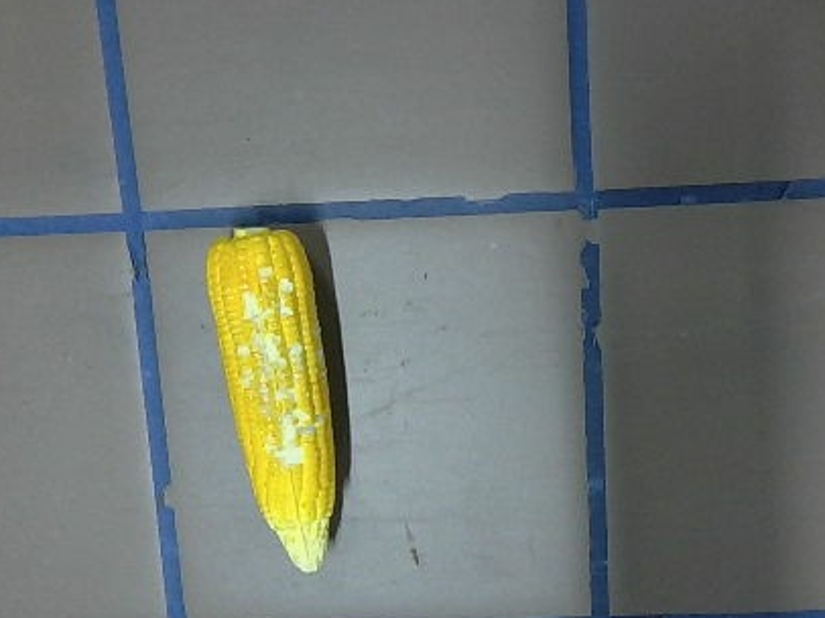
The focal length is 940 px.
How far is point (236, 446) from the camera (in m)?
0.51
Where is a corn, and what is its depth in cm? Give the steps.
Location: (261, 281)
Opposite edges: (249, 229), (313, 569)
Span in the image = sqrt((313 - 249)^2 + (569 - 229)^2) = 346 px
Physical span ≈ 18.0 cm
Distance from the camera = focal length * physical span / span in the image = 940 * 18.0 / 346 = 48.9 cm
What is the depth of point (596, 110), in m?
0.48
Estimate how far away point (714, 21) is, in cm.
46.8
